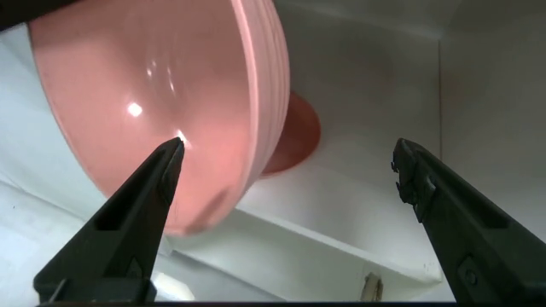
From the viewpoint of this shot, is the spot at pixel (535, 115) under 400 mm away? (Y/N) Y
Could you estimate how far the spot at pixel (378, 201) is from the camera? about 304 mm
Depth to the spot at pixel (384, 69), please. about 462 mm
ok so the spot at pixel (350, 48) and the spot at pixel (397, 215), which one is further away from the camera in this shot the spot at pixel (350, 48)
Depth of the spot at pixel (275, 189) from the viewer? about 306 mm
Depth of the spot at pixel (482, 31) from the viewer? about 352 mm
